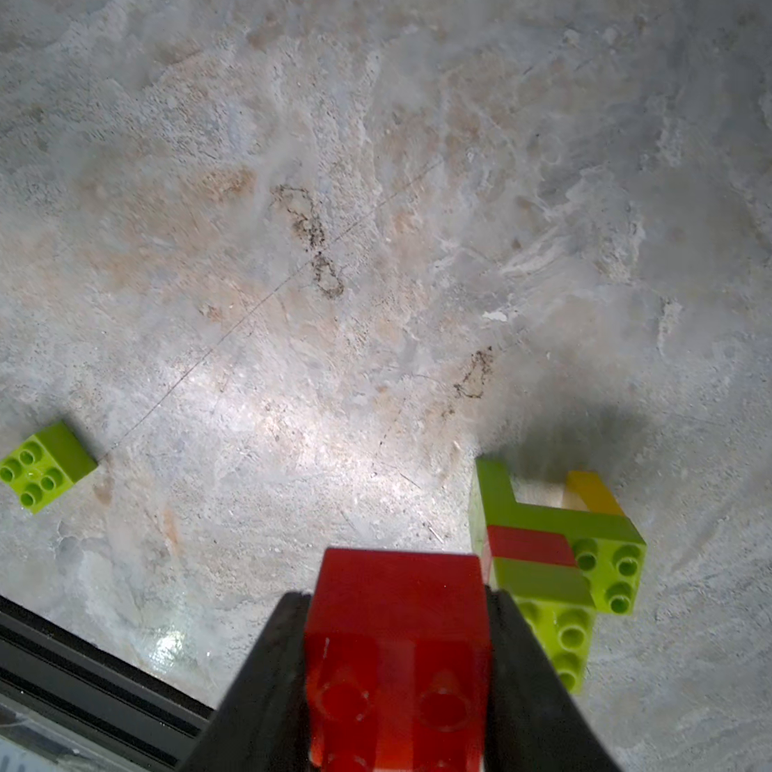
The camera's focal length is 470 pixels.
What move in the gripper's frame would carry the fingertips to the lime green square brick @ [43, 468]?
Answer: Left 0.184 m, then down 0.075 m, then forward 0.130 m.
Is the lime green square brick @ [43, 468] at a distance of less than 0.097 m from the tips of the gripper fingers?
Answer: Nope.
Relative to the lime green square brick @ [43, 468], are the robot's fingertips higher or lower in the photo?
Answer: Lower.
